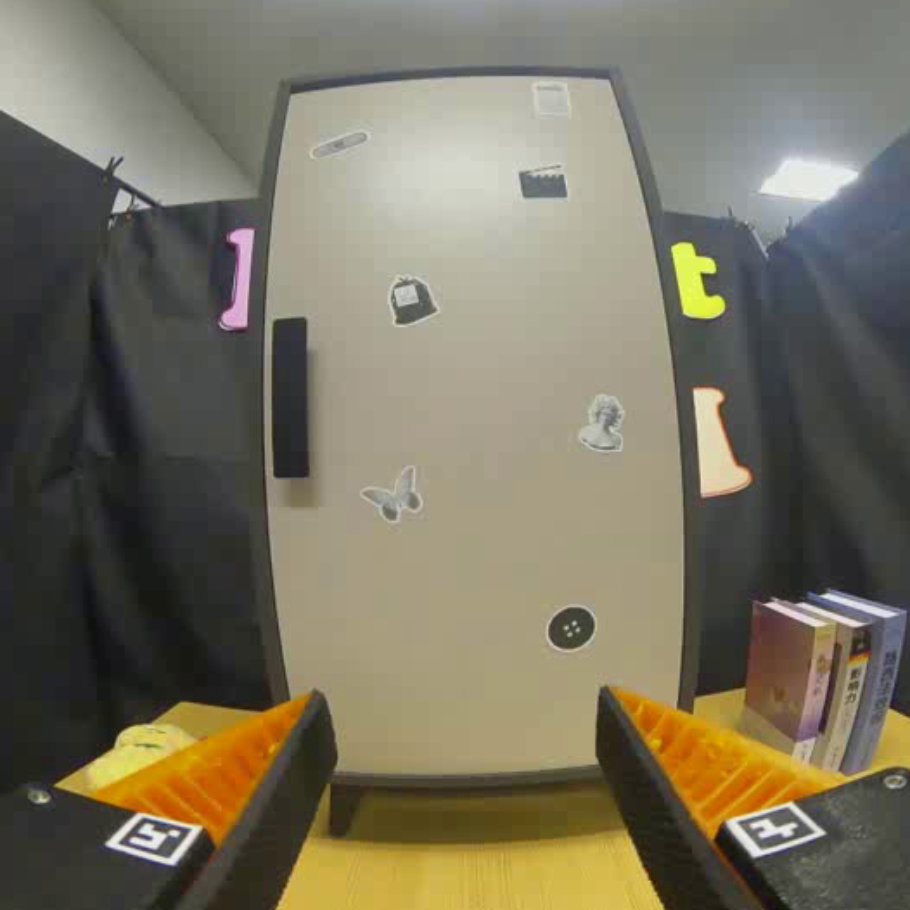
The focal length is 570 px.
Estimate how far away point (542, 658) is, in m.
0.42
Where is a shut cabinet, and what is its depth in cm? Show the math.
Position in the image: (474, 421)
Edges: (253, 462), (696, 430)
Size in the image = √((696 - 253)² + (462 - 430)²) = 444 px
Actual size ≈ 36.0 cm
Distance = focal length · actual size / size in the image = 570 · 36.0 / 444 = 46.2 cm
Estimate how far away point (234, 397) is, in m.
1.21
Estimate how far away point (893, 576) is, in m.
0.83
